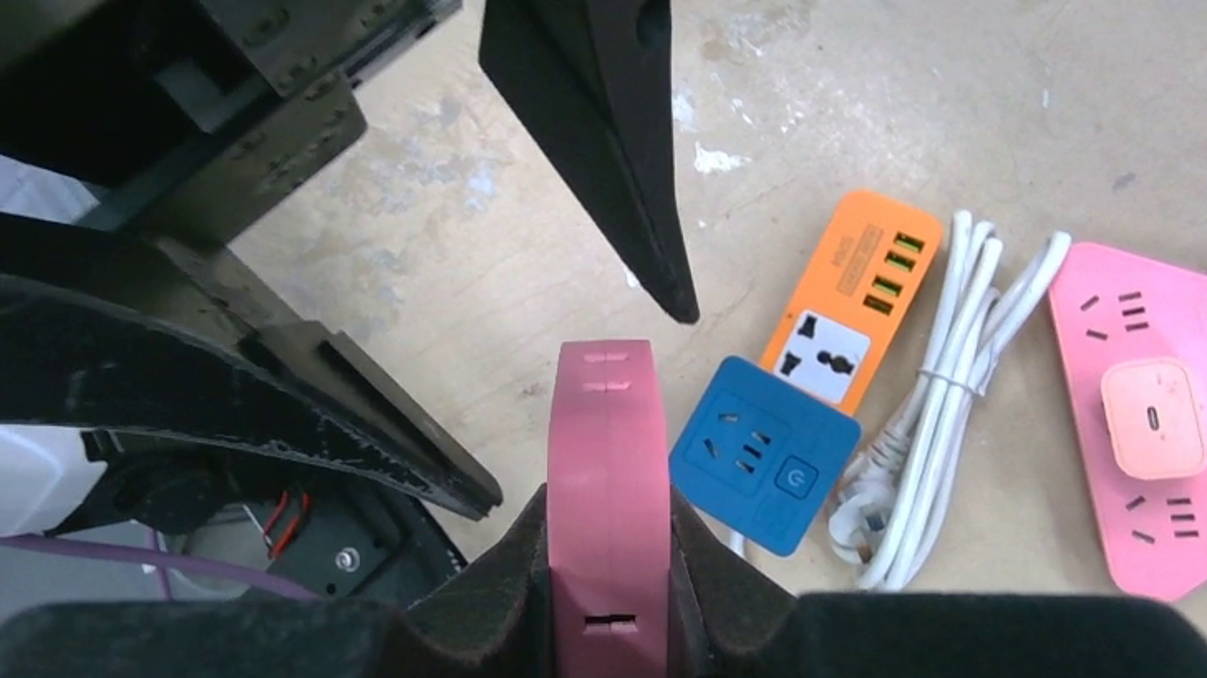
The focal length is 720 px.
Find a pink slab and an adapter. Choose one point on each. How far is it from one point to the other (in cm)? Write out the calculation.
Pink slab: at (610, 491), depth ~ 9.7 cm
Adapter: at (879, 246), depth ~ 32.7 cm
Offset across the image ~ 13.9 cm
Depth offset = 32.7 - 9.7 = 23.0 cm
Total distance = sqrt(offset across the image**2 + depth offset**2) = sqrt(13.9**2 + 23.0**2) = 26.9 cm
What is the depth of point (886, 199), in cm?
32.7
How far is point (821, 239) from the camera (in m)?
0.335
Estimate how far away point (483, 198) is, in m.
0.416
